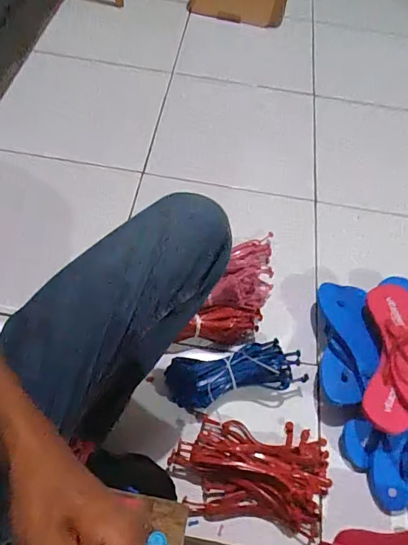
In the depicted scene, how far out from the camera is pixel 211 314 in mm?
750

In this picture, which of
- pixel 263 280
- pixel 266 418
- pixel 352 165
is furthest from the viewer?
pixel 352 165

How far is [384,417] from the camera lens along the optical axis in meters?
0.654

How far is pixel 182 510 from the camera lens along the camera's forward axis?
55.5cm

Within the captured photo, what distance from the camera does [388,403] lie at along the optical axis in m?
0.657

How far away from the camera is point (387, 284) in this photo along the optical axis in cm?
77.1

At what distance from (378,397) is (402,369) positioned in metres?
0.056

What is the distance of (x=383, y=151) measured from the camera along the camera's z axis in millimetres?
1272

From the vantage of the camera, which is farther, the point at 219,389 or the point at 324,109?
the point at 324,109

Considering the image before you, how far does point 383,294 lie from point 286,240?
1.183 ft

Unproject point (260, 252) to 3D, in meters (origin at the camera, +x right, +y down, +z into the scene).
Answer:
(0.107, -0.038, 0.826)

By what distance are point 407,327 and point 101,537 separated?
0.609m

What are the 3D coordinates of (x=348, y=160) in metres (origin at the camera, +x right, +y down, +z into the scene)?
(0.441, -0.341, 1.320)

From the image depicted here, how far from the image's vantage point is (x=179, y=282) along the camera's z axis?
1.594 feet

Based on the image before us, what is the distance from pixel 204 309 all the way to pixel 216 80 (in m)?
0.772

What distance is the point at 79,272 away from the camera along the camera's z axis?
499 millimetres

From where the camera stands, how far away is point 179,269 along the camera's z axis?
48.8 cm

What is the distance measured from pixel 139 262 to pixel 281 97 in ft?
3.021

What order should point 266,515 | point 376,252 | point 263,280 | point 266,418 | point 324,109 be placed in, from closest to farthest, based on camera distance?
1. point 266,515
2. point 266,418
3. point 263,280
4. point 376,252
5. point 324,109

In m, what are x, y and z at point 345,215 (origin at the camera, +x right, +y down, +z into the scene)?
(0.334, -0.135, 1.019)

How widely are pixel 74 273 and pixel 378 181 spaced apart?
1.146 m

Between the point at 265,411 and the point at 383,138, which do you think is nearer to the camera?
the point at 265,411

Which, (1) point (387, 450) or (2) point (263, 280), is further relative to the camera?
(2) point (263, 280)
